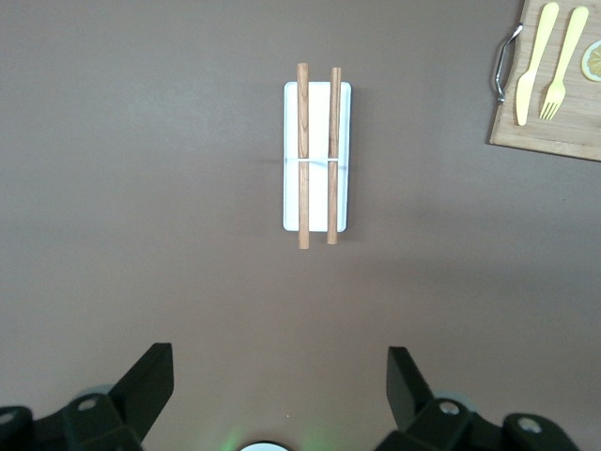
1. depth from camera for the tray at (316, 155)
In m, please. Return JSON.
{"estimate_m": 0.540}
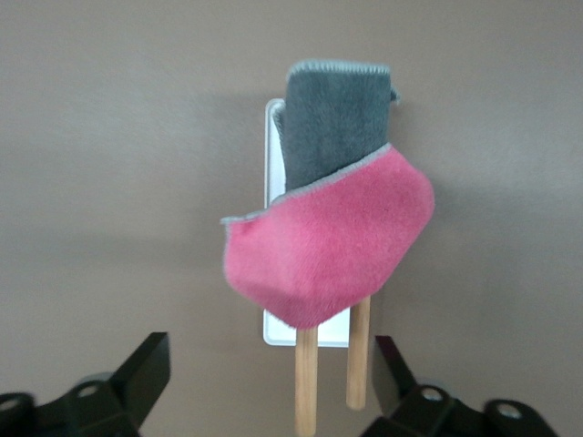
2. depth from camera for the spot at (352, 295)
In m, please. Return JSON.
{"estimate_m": 0.228}
